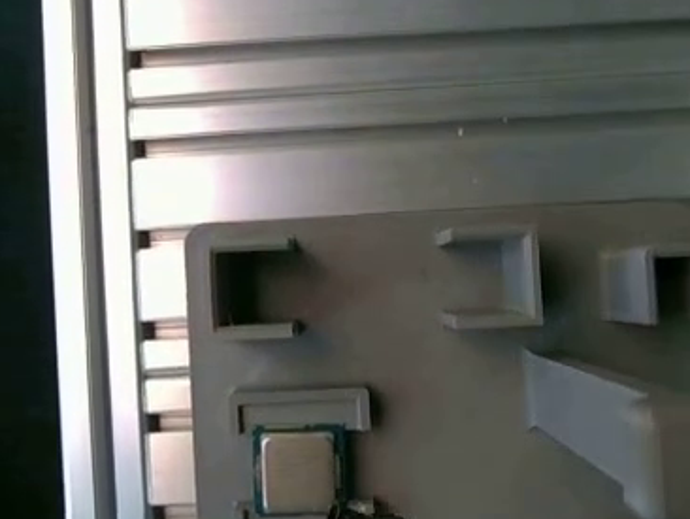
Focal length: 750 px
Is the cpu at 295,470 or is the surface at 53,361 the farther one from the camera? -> the surface at 53,361
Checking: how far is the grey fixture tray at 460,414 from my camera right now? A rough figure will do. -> about 32 cm
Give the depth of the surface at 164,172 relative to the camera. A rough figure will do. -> about 33 cm
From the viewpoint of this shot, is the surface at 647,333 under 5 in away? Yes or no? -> no
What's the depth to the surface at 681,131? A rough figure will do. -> about 33 cm
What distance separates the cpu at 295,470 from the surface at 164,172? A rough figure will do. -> about 14 cm
